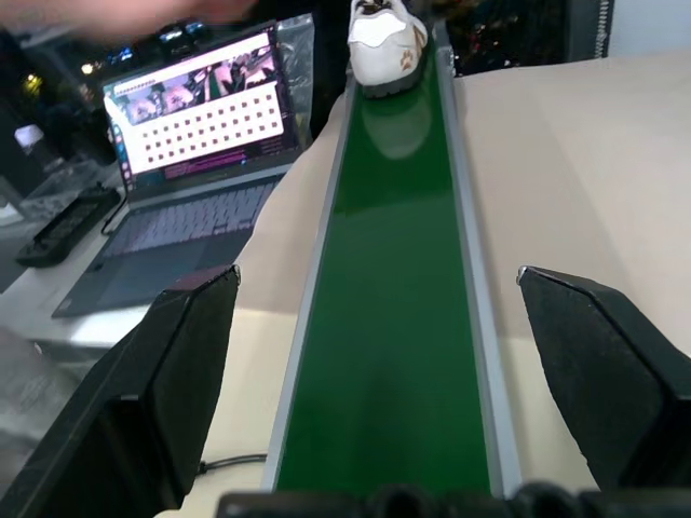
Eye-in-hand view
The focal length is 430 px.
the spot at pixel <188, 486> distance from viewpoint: 2.9 inches
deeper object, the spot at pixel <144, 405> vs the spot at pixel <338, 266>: the spot at pixel <338, 266>
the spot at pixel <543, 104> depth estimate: 16.6 inches
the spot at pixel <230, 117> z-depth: 23.4 inches
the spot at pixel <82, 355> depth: 17.7 inches
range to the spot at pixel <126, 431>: 2.4 inches
